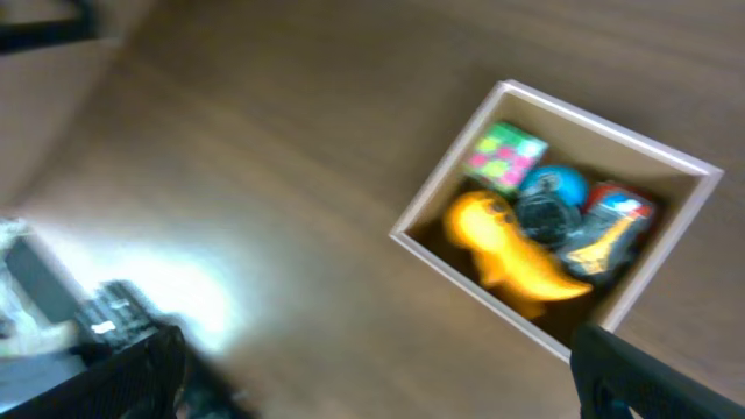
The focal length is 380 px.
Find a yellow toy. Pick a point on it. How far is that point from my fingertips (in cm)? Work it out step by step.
Where the fingertips would meet: pixel (368, 347), depth ≈ 9.5 cm
Yellow toy: pixel (516, 265), depth ≈ 35.2 cm
Ahead = object depth - fingertip depth = 35.2 - 9.5 = 25.7 cm
Right of the fingertips ≈ 13.7 cm
Down from the fingertips ≈ 1.9 cm
Straight-line distance = √(ahead² + right² + down²) = √(25.7² + 13.7² + 1.9²) = 29.2 cm
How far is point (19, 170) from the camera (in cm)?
72.0
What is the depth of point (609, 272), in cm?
32.5
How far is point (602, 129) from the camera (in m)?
0.333
